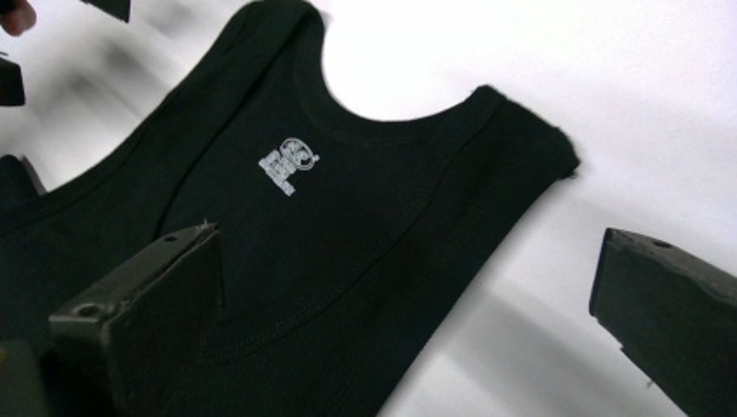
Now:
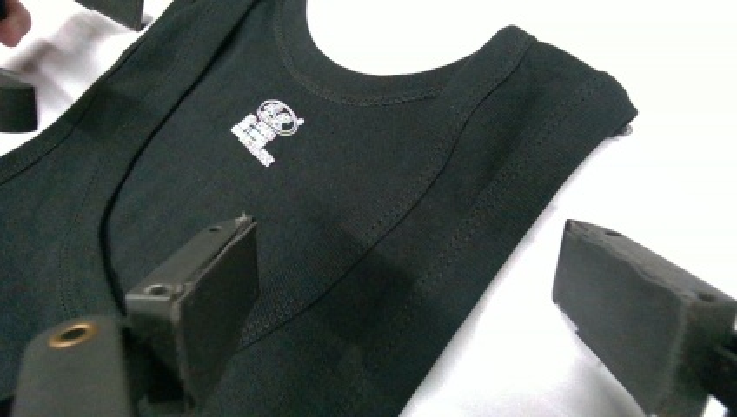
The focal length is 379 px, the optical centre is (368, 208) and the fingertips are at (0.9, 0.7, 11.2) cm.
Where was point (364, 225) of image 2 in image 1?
[366, 246]
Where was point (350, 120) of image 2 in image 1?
[356, 159]
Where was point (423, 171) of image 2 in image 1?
[413, 204]
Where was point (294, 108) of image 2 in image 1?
[311, 146]
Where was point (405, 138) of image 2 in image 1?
[400, 176]
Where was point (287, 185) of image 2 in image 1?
[306, 212]
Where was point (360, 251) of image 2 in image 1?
[363, 268]
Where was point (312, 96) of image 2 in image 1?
[325, 136]
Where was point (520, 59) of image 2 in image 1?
[492, 115]
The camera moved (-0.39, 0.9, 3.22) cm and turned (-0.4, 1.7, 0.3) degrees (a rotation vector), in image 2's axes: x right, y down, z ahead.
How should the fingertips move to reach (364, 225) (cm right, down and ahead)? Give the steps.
In image 1: (366, 246)
Lens distortion: small
With the camera's turn undone = (366, 246) rotated by (0.4, -1.7, -0.3) degrees = (355, 243)
Disparity in y = 243 - 225 = 18 px
Pixels from centre = 243 - 208 = 35 px
Depth = (focal length × move down - pixels from centre × move ahead) / disparity = (379 × 0.9 - 35 × 3.22) / 18 = (341.1 - 112.7) / 18 = 228.4 / 18 = 12.7 cm
Right of the camera = (x - centre x) × depth / focal length = (364 - 368) × 12.7 / 379 = -0.1 cm
Down from the camera = (y - centre y) × depth / focal length = (225 - 208) × 12.7 / 379 = 0.6 cm
Offset = (right, down, depth) - fingertips = (-0.1, 0.6, 12.7) - (0.9, 0.7, 11.2) = (-1.0, -0.1, 1.5) cm
Would the fingertips close on that exact spot? maybe
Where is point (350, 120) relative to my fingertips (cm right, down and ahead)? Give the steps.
In image 1: (356, 159)
Lens distortion: small
With the camera's turn undone = (356, 159) rotated by (0.4, -1.7, -0.3) degrees = (344, 156)
Disparity in y = 156 - 120 = 36 px
Pixels from centre = 156 - 208 = -52 px
Depth = (focal length × move down - pixels from centre × move ahead) / disparity = (379 × 0.9 - (-52) × 3.22) / 36 = (341.1 - (-167.44)) / 36 = 508.54 / 36 = 14.1 cm
Right of the camera = (x - centre x) × depth / focal length = (350 - 368) × 14.1 / 379 = -0.7 cm
Down from the camera = (y - centre y) × depth / focal length = (120 - 208) × 14.1 / 379 = -3.3 cm
Offset = (right, down, depth) - fingertips = (-0.7, -3.3, 14.1) - (0.9, 0.7, 11.2) = (-1.6, -4.0, 2.9) cm
Would the fingertips close on that exact spot? no
